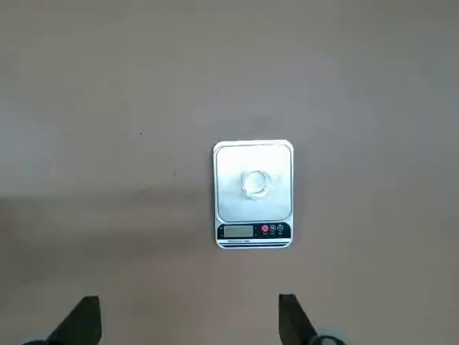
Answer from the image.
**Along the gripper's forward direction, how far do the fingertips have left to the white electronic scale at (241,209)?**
0.405 m in the pointing direction.

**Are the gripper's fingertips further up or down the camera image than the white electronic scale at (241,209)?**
The gripper's fingertips are further down in the camera image.

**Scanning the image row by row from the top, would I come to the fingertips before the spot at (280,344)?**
Yes.

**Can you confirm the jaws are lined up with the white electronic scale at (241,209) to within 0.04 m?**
no

